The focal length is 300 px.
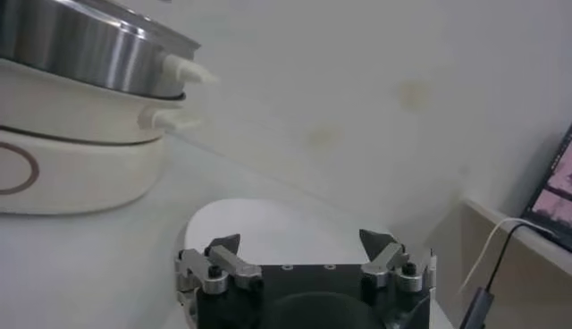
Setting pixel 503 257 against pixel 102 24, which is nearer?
pixel 102 24

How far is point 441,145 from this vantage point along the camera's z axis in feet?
2.35

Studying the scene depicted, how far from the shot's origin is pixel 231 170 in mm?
671

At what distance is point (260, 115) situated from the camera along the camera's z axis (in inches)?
27.94

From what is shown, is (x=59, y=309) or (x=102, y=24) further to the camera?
(x=102, y=24)

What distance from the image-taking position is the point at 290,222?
514 millimetres

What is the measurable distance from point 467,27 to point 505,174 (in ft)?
1.21

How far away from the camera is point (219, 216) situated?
41.7 cm

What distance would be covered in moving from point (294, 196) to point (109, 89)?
1.565ft

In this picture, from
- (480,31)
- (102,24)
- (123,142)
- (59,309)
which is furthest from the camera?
(480,31)

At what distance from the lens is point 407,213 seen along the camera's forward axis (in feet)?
2.52

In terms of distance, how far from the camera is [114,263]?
289 mm

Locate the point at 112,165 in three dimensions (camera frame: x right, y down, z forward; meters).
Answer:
(-0.192, -0.002, 0.319)

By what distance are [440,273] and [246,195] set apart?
1.905ft

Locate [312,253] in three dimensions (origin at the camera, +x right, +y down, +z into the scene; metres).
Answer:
(0.035, 0.131, 0.455)

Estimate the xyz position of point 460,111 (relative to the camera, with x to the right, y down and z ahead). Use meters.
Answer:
(0.404, -0.133, 0.693)

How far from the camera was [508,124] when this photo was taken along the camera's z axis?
700mm

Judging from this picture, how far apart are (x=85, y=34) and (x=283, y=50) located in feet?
1.57

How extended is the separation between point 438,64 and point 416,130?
0.498 ft

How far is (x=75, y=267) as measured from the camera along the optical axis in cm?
26.6

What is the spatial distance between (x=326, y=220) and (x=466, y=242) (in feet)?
1.38

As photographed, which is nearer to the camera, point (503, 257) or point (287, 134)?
point (503, 257)

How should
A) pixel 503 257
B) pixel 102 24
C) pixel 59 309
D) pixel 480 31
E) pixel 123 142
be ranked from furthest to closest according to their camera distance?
pixel 480 31
pixel 503 257
pixel 123 142
pixel 102 24
pixel 59 309
